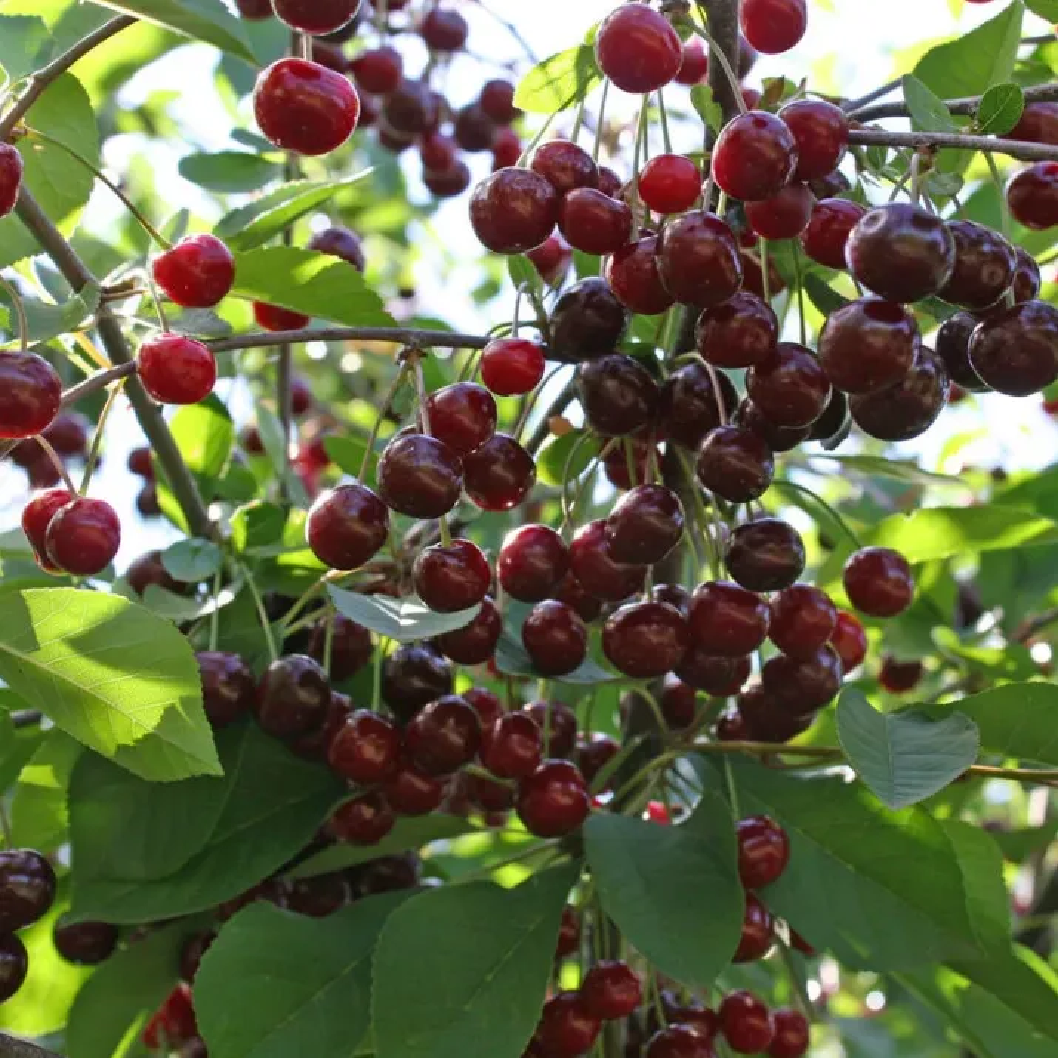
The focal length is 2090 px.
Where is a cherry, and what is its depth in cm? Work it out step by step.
Pixel: (901, 252)
Edge pixels: (848, 240), (953, 264)
Apparent size = √((953 − 848)² + (264 − 240)²) = 108 px
True size ≈ 1.9 cm
Distance = focal length × true size / apparent size = 2090 × 1.9 / 108 = 36.8 cm
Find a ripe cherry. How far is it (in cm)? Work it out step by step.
Pixel: (305, 107)
Edge pixels: (255, 85), (354, 127)
Apparent size = √((354 − 255)² + (127 − 85)²) = 108 px
True size ≈ 2.2 cm
Distance = focal length × true size / apparent size = 2090 × 2.2 / 108 = 42.6 cm
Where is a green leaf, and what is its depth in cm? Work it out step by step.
Pixel: (222, 839)
Edge pixels: (74, 875), (335, 780)
Apparent size = √((335 − 74)² + (875 − 780)²) = 278 px
True size ≈ 6.1 cm
Distance = focal length × true size / apparent size = 2090 × 6.1 / 278 = 45.9 cm
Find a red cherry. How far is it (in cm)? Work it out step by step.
Pixel: (176, 369)
Edge pixels: (136, 354), (213, 382)
Apparent size = √((213 − 136)² + (382 − 354)²) = 82 px
True size ≈ 1.7 cm
Distance = focal length × true size / apparent size = 2090 × 1.7 / 82 = 43.3 cm
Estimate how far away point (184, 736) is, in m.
0.412
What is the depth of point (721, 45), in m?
0.453
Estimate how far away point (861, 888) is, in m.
0.462
